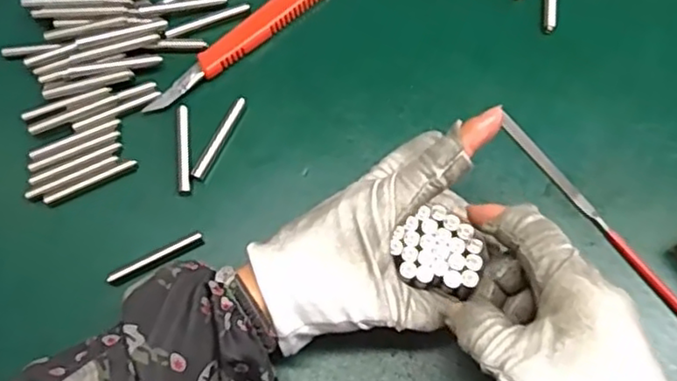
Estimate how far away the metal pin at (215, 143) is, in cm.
40.0
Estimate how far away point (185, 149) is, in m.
0.397
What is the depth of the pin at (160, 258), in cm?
37.6
